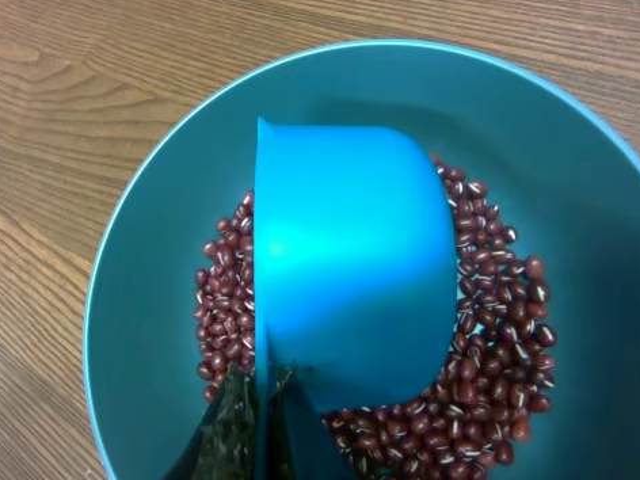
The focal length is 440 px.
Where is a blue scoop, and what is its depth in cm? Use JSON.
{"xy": [353, 237], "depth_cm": 9.8}
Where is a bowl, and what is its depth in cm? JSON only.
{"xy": [576, 190], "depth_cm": 12.5}
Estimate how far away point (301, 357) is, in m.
0.097
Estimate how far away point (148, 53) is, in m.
0.317
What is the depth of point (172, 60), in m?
0.308
